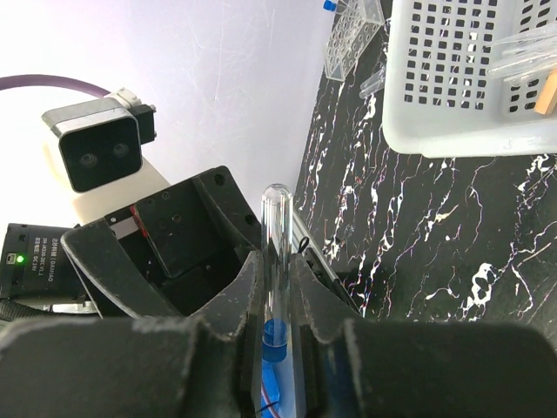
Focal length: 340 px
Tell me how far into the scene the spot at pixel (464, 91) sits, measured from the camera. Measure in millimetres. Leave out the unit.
308
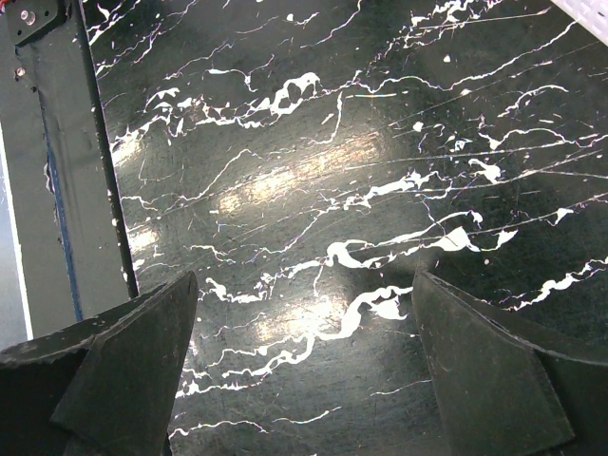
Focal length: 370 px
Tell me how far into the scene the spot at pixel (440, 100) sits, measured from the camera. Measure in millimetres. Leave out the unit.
248
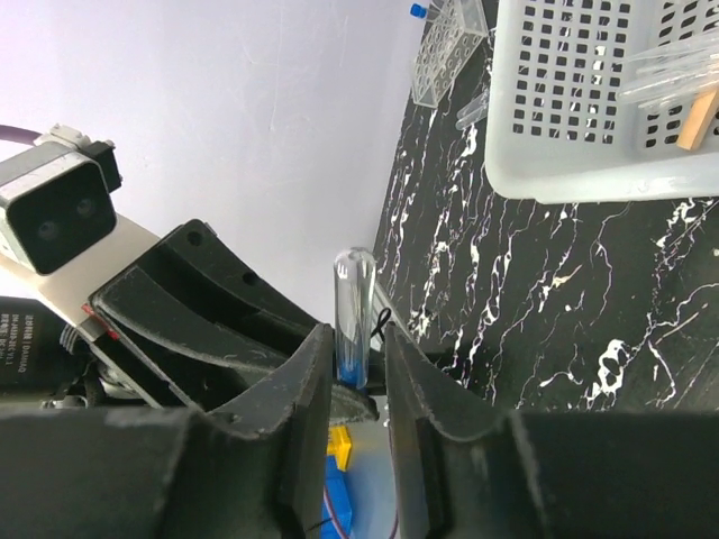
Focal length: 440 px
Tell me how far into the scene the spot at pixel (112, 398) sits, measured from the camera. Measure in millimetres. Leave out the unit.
259
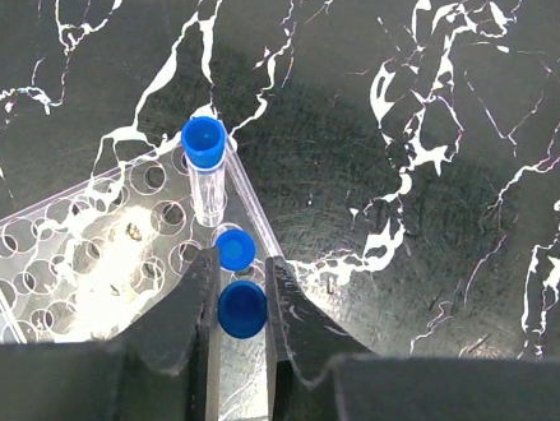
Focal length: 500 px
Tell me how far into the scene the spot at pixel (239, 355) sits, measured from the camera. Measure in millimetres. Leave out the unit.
242
